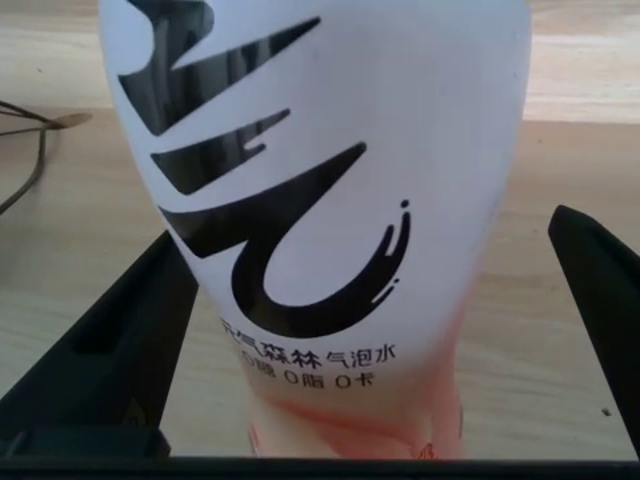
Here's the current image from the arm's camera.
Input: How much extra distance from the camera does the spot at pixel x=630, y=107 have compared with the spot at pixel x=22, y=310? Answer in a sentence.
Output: The difference in camera distance, the spot at pixel x=630, y=107 minus the spot at pixel x=22, y=310, is 8.9 cm.
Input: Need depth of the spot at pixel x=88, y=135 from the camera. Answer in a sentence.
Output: Seen from the camera, the spot at pixel x=88, y=135 lies at a depth of 46.5 cm.
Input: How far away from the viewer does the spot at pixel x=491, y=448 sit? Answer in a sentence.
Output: Along the camera's viewing axis, the spot at pixel x=491, y=448 is 15.7 cm out.
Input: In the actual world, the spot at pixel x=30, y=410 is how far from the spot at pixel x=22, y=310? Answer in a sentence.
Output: The distance from the spot at pixel x=30, y=410 to the spot at pixel x=22, y=310 is 22.8 cm.
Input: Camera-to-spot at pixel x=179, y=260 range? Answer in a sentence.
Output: From the viewpoint of this photo, the spot at pixel x=179, y=260 is 10.0 cm away.
